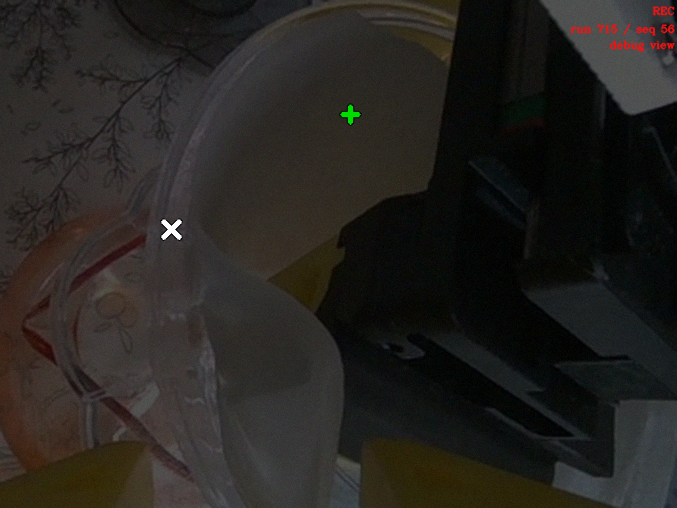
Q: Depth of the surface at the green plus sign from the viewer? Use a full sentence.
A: The distance between the camera and the surface at the green plus sign comes out to 0.139 metres.
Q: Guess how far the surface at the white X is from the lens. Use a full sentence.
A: From where the picture was taken, the surface at the white X is about 0.105 metres away.
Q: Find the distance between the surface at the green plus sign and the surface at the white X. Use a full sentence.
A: Taking depth into account, the surface at the green plus sign and the surface at the white X are 0.048 metres apart.
